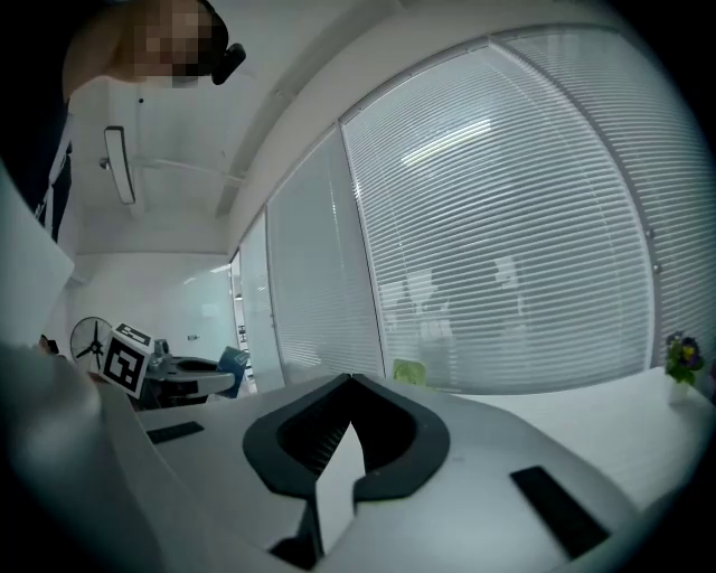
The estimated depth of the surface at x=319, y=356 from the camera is 968 millimeters.
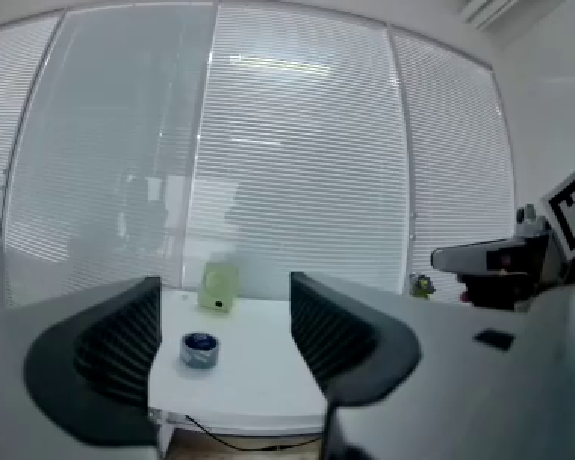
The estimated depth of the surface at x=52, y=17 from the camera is 471 millimeters.
